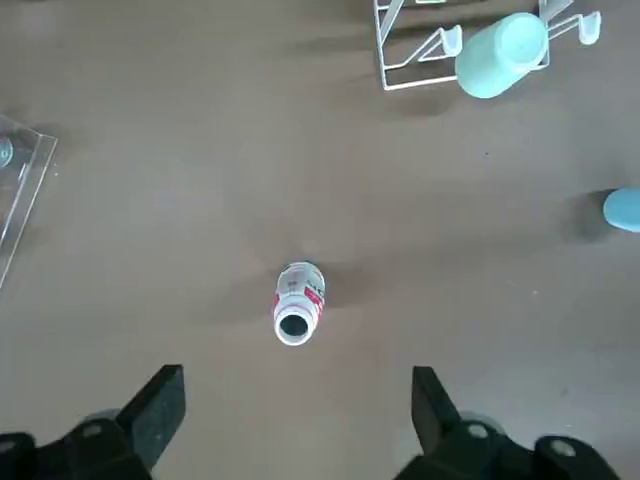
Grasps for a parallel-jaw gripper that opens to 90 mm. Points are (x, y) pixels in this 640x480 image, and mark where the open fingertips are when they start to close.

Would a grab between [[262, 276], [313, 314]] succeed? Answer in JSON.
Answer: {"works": false, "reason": "finger_hits_object"}

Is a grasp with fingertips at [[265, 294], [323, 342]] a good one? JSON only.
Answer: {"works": true}

